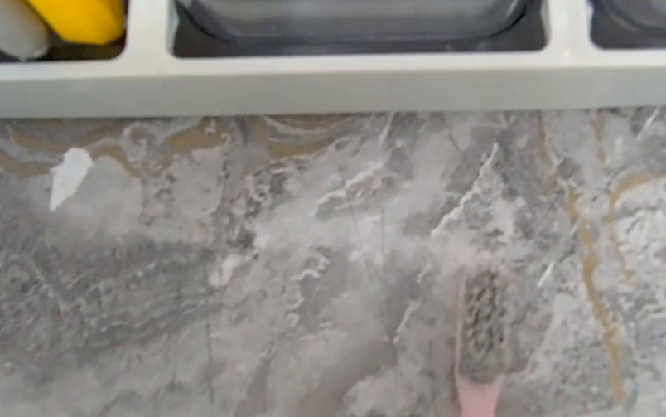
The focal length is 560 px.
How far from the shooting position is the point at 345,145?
11.9 cm

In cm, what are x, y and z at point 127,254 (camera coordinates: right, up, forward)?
(-4.0, -0.9, 12.4)

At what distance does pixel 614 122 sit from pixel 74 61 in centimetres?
10.5

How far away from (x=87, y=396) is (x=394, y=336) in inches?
2.43

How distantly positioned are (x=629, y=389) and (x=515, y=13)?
2.87 inches

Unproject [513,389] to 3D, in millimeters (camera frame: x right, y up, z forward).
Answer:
(36, -34, 106)

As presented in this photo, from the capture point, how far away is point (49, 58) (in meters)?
0.11

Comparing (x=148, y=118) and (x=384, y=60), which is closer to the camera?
(x=384, y=60)

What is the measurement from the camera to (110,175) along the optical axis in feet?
0.42

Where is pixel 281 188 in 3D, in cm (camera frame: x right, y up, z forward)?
(-1.0, 0.4, 12.1)

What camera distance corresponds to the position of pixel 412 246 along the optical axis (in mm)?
114

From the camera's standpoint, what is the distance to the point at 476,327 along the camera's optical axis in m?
0.11

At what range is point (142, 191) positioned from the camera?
126 millimetres

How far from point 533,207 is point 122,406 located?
3.56 inches

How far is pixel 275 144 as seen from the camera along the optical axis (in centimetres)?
12.2

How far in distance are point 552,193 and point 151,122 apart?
86mm

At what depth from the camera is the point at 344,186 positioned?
0.388 feet

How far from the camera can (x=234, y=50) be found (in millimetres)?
108

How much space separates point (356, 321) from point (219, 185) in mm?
39

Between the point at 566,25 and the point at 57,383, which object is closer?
the point at 566,25
